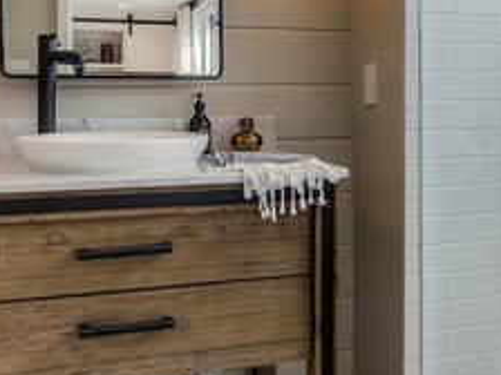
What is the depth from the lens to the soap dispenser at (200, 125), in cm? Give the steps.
Opposite edges: (194, 96), (211, 150)
Physical span across the view ~ 17.1 cm
Span in the image = sqrt((211 - 194)**2 + (150 - 96)**2) = 57 px
Focal length ~ 650 px
Depth = focal length * physical span / span in the image = 650 * 17.1 / 57 = 195.0 cm
